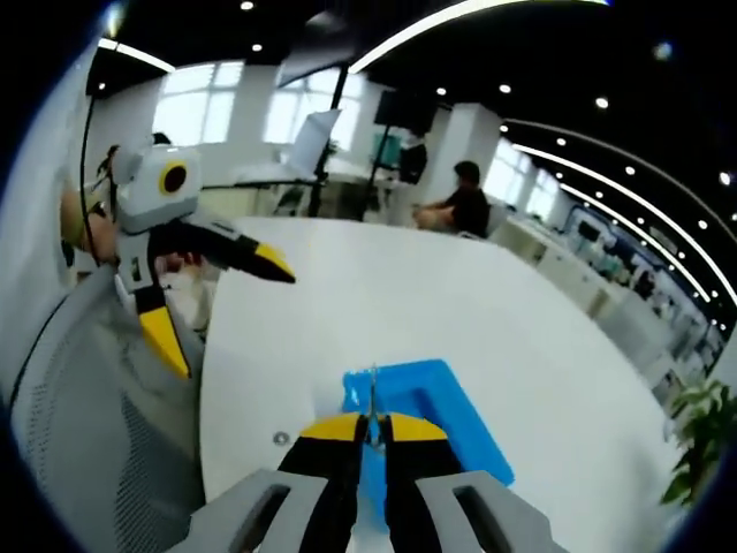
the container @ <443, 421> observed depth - 24.4 centimetres
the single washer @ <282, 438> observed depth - 19.6 centimetres
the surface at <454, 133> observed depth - 299.7 centimetres
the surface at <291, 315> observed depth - 34.4 centimetres
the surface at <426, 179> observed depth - 364.5 centimetres
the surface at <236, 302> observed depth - 33.2 centimetres
